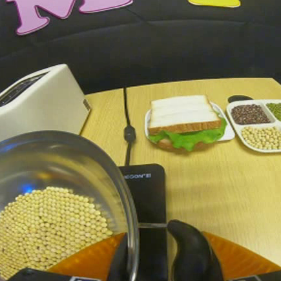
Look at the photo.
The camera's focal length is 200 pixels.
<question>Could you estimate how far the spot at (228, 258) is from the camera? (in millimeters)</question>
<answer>Approximately 79 mm.</answer>
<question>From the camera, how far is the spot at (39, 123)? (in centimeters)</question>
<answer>The camera is 25.4 cm from the spot at (39, 123).</answer>
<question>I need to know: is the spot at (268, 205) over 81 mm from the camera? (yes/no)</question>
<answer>Yes.</answer>
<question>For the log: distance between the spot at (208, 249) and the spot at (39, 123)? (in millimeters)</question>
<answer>~268 mm</answer>
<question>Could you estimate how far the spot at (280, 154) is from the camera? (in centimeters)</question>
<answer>22.6 cm or so.</answer>
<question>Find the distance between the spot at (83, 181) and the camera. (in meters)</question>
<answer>That's 0.195 m.</answer>
